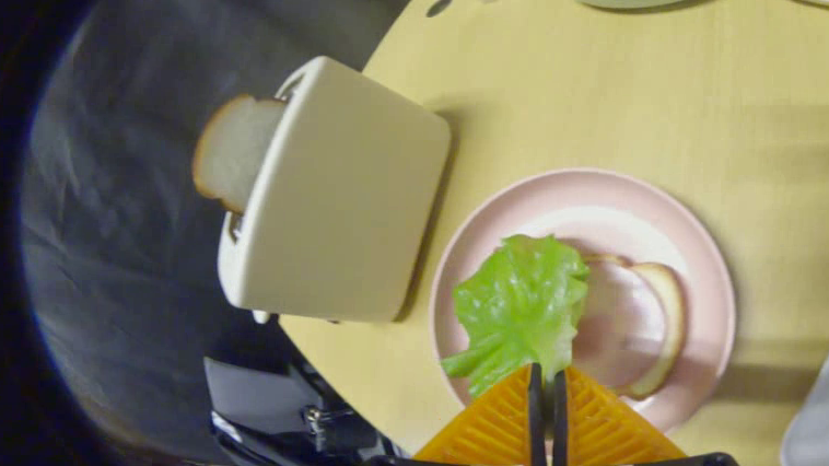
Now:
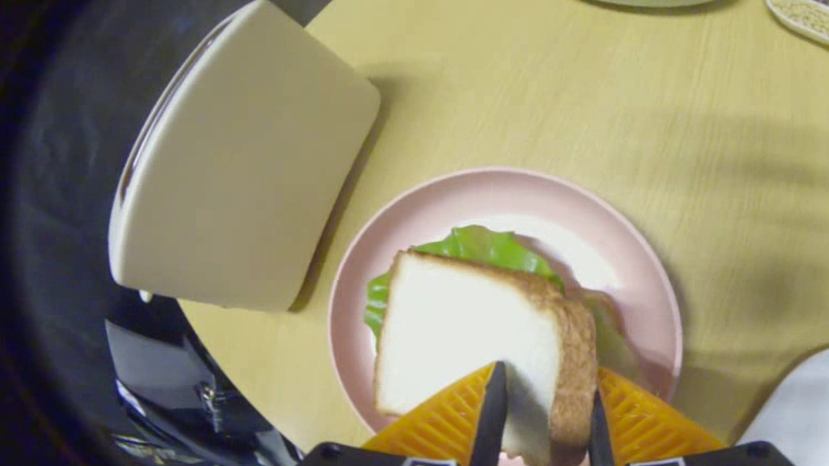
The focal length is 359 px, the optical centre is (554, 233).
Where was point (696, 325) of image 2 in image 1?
[750, 286]
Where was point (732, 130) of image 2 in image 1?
[759, 104]
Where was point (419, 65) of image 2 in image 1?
[476, 92]
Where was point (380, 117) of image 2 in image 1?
[453, 143]
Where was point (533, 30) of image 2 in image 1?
[567, 45]
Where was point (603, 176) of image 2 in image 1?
[651, 164]
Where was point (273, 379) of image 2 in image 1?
[380, 382]
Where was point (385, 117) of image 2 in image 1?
[458, 142]
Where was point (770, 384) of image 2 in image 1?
out of view
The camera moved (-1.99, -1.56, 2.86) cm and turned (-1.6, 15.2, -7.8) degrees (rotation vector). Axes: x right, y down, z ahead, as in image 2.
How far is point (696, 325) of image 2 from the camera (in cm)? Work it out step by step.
Same point in image 1: (750, 286)
Lens distortion: too large to triangulate
Depth by eye: about 18.2 cm
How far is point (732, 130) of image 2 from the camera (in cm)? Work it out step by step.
Same point in image 1: (759, 104)
Lens distortion: too large to triangulate
Depth by eye: about 20.9 cm
